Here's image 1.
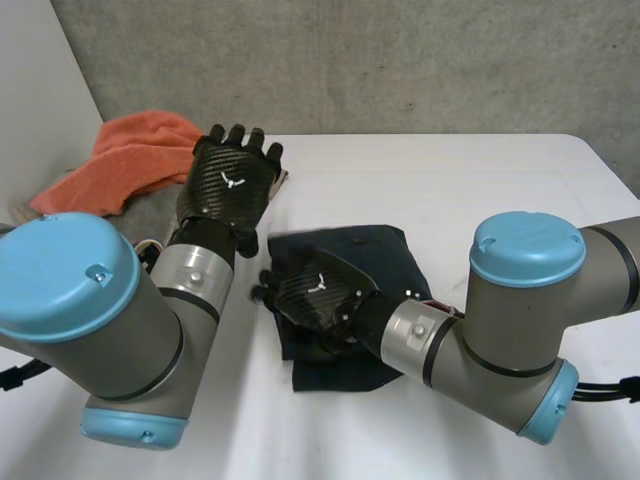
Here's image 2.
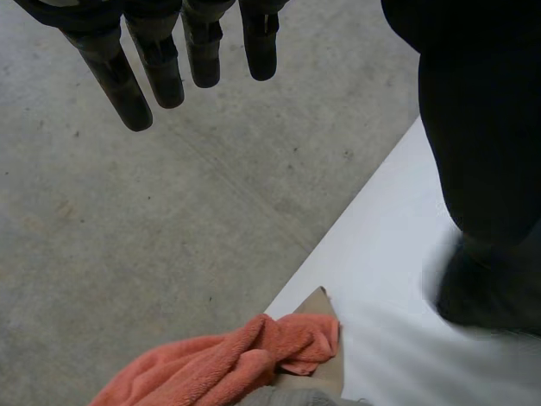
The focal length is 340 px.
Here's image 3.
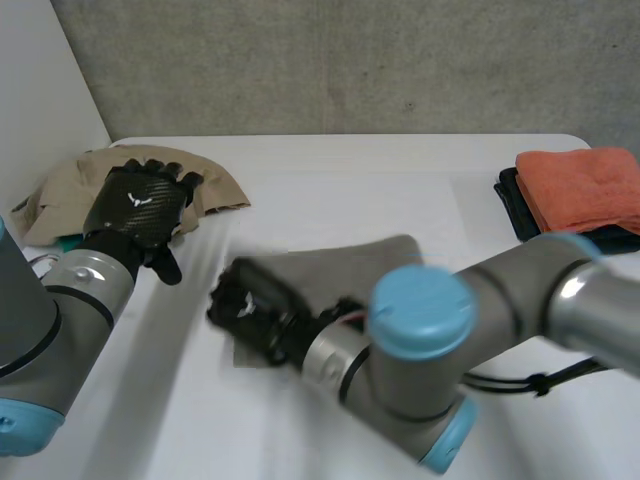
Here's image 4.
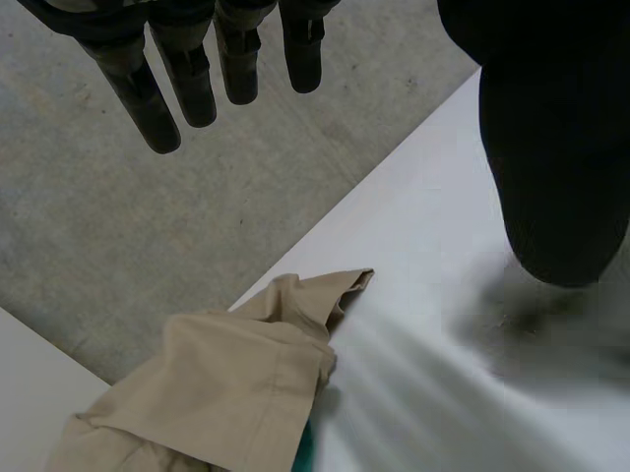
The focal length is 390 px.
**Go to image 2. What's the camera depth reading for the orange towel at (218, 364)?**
Roughly 33.9 cm from the viewpoint.

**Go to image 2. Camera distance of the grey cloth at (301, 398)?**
The grey cloth at (301, 398) sits about 31.4 cm away.

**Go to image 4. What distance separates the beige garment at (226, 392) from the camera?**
29.0 cm, roughly.

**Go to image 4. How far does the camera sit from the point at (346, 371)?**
Roughly 34.5 cm.

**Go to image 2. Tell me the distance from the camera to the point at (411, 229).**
The point at (411, 229) sits about 45.3 cm away.

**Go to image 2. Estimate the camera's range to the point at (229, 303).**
I'd estimate 66.9 cm.

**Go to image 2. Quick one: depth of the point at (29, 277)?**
It's 58.7 cm away.

